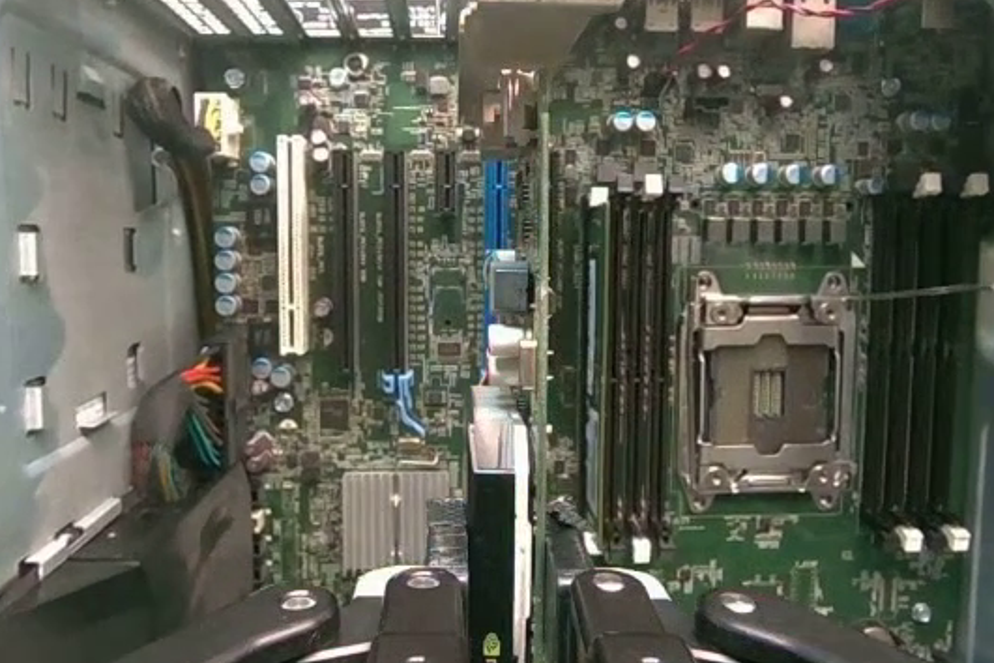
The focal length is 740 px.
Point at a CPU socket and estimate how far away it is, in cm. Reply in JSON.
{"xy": [766, 360], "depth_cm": 30.9}
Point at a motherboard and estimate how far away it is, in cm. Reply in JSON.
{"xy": [755, 238], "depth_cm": 30.4}
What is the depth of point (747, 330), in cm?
30.5
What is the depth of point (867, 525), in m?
0.317
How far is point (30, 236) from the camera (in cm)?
18.0
